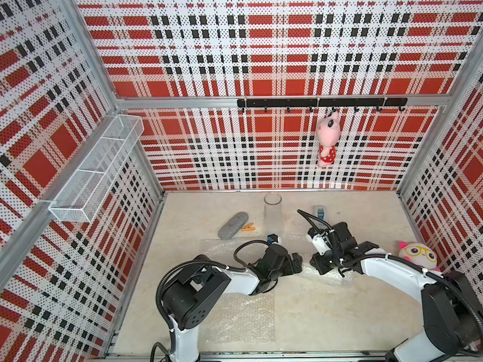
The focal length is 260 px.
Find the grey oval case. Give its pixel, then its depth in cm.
(233, 224), 107.4 cm
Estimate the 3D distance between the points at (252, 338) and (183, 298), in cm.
40.2
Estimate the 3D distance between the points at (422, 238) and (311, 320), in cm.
64.1
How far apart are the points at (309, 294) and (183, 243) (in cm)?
54.5
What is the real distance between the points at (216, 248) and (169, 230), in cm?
24.8
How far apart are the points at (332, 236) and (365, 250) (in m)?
0.100
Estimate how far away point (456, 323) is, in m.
0.448
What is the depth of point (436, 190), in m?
1.030
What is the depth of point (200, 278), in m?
0.561
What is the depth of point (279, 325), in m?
0.843
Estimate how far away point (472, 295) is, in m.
0.469
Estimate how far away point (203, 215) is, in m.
1.148
